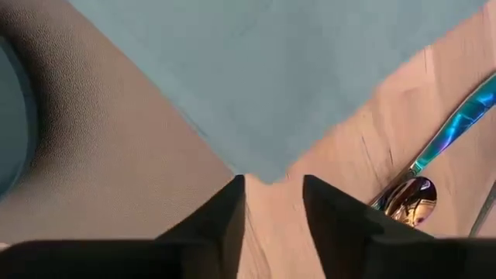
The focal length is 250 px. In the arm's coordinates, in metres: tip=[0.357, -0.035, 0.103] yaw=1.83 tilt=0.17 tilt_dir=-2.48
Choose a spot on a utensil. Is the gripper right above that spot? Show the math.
Utensil: pixel (401, 190)
Where the gripper would land: (271, 137)
Error right in the picture: about 0.113 m
Error up in the picture: about -0.043 m
Picture right, in the arm's axes = (cos(yaw), sin(yaw)) = (cos(1.83), sin(1.83)) = (-0.256, 0.967)
Picture up, in the arm's axes = (-sin(yaw), cos(yaw)) = (-0.967, -0.256)
Move = error right * picture right + error up * picture up = 0.113 * (-0.256, 0.967) + (-0.043) * (-0.967, -0.256) = (0.013, 0.120) m
New position = tip + move = (0.357, -0.035) + (0.013, 0.120) = (0.370, 0.085) m
Length of the move = sqrt(0.013^2 + 0.120^2) = 0.121 m
Lined up (within 0.02 m)? 0.121 >= 0.02, so no
